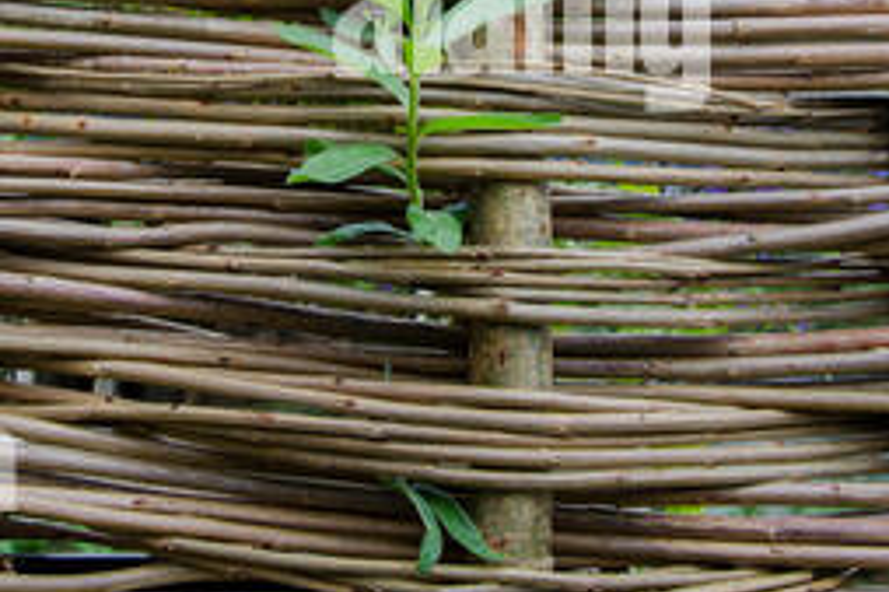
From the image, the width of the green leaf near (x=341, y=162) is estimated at 0.7 inches.
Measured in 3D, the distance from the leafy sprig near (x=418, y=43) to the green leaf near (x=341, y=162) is 2.8 inches.
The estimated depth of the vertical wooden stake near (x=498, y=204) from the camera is 36.6 inches.
